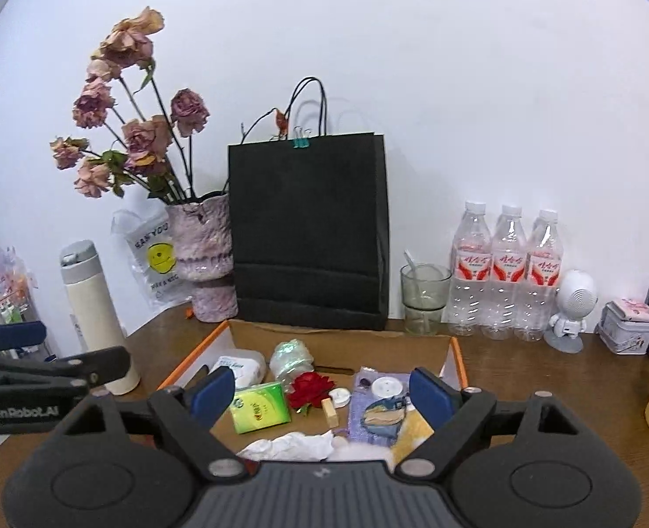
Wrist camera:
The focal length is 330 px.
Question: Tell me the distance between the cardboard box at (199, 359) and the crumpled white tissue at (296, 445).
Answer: 18.3 cm.

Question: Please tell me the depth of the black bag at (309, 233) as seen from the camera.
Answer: 49.6 cm.

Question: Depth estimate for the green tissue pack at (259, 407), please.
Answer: 34.9 cm.

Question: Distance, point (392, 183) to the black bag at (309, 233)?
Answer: 16.9 cm.

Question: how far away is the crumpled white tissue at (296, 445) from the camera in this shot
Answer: 29.6 cm.

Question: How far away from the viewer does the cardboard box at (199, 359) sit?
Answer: 40.0 cm.

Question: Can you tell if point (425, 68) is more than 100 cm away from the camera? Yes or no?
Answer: No.

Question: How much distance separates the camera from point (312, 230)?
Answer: 49.2 cm.

